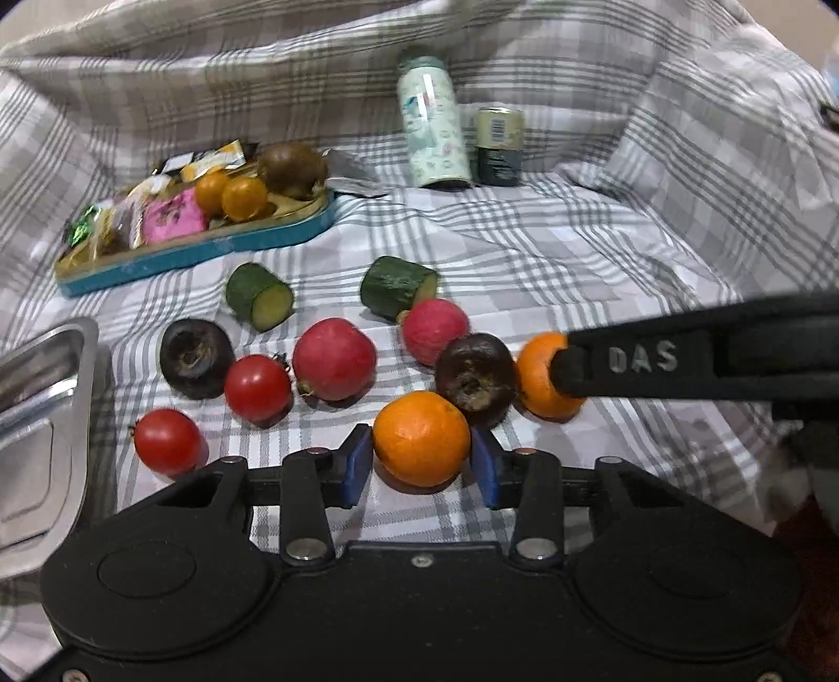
If tape were laid horizontally from the left edge of the picture, which would it reach using less tape, the tomato at (167, 439) or the orange at (420, 434)?
the tomato

Suppose the picture is spun 180°: on which side of the dark round fruit at (476, 368) does the tomato at (167, 439) land, right or left?
right

